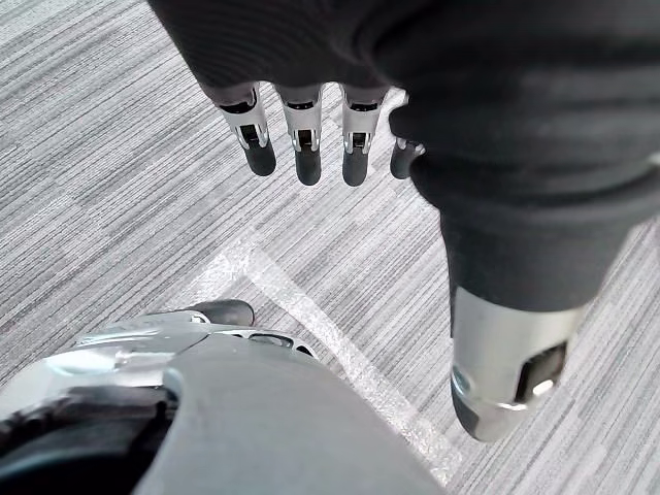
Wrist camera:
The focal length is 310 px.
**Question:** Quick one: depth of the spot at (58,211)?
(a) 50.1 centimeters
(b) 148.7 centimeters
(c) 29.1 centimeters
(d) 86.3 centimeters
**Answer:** a

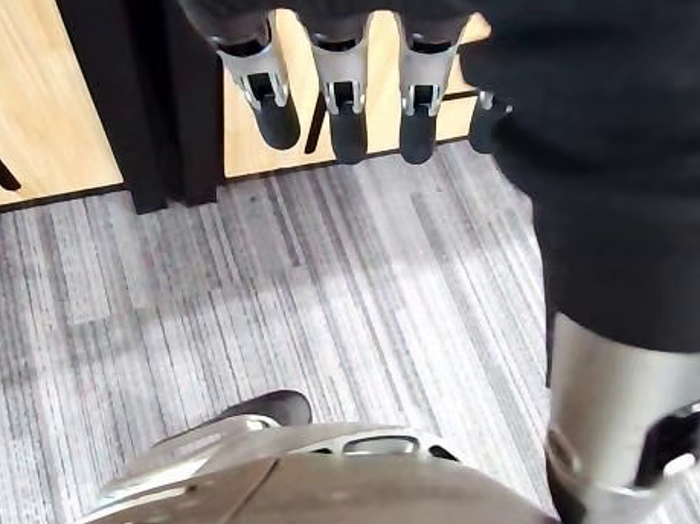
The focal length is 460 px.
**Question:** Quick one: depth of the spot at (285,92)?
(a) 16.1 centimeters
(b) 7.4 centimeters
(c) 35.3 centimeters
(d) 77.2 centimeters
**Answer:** a

